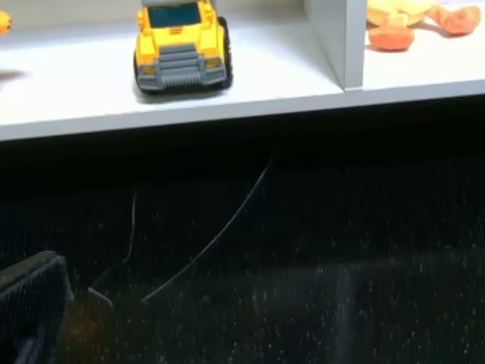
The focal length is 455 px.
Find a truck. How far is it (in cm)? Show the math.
Position in the image: (183, 30)
Opposite edges: (137, 31), (225, 25)
Size in the image = √((225 - 137)² + (31 - 25)²) = 88 px
Actual size ≈ 5.6 cm
Distance = focal length · actual size / size in the image = 455 · 5.6 / 88 = 29.0 cm
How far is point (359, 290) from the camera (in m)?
0.278
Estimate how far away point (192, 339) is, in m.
0.256
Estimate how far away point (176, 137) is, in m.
0.437
